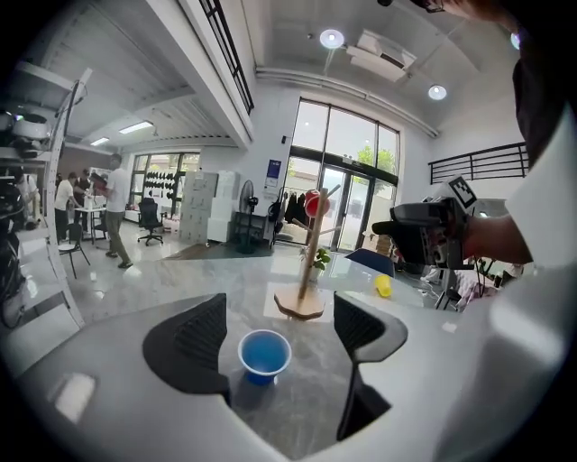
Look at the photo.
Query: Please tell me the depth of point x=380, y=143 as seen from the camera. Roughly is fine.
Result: Close to 342 centimetres.
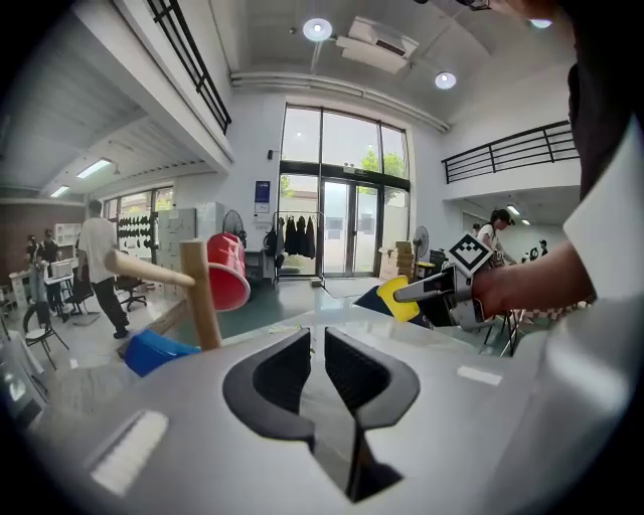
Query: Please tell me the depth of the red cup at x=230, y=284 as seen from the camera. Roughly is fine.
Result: Close to 14 centimetres.
